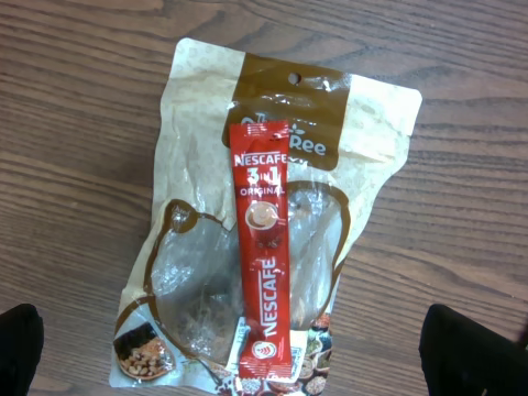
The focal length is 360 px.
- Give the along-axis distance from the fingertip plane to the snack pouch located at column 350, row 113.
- 148 mm
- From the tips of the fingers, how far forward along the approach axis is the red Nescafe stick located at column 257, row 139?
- 124 mm
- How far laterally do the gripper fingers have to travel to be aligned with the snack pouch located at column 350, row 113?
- right 76 mm
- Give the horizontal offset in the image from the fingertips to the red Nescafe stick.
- right 18 mm
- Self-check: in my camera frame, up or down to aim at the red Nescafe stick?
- up
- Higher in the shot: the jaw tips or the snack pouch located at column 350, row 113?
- the snack pouch located at column 350, row 113
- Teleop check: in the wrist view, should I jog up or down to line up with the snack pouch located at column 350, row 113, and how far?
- up 23 mm
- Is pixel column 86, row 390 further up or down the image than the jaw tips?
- down
